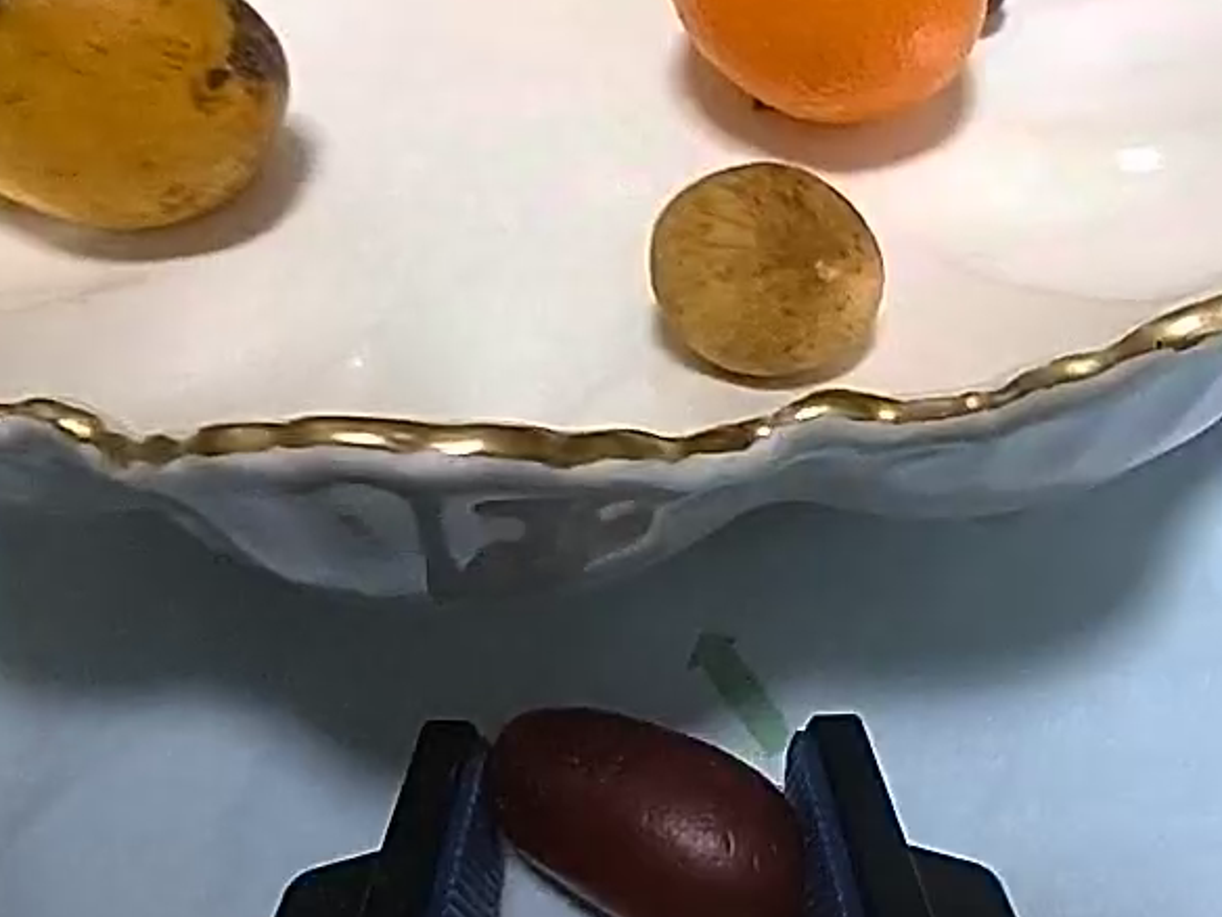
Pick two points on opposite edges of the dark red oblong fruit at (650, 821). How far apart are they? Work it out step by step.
True size: about 1.9 cm
Edge pixels: (603, 916), (692, 738)
Apparent size = sqrt((692 - 603)^2 + (916 - 738)^2) = 199 px
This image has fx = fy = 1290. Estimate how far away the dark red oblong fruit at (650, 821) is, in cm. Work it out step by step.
Depth = focal length * true size / apparent size = 1290 * 1.9 / 199 = 12.3 cm
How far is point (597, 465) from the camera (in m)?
0.081
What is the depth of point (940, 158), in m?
0.186
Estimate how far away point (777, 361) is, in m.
0.151
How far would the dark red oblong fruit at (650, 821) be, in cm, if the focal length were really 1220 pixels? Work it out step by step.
Depth = focal length * true size / apparent size = 1220 * 1.9 / 199 = 11.6 cm
